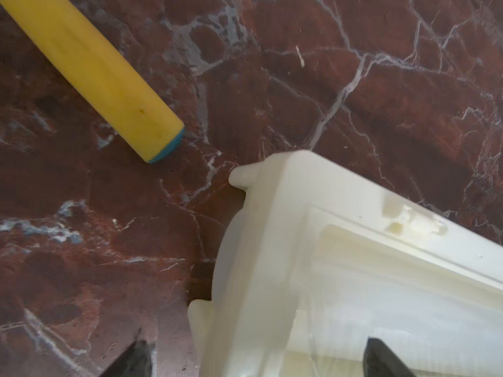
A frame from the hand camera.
Input: Is the fingertip distance to the yellow handle shorter than 8 cm?
Options: Yes | No
Output: No
Input: The gripper needs to line up with the plastic wrap near (289,291); what side-to-side move does that take?
Output: 1.1 cm right
Input: Point the gripper at the plastic wrap near (289,291): going by the camera picture, up or down?
Options: up | down
Output: up
Input: what's the forward distance to the plastic wrap near (289,291) from the fingertips along the tool axis
Output: 0.9 cm
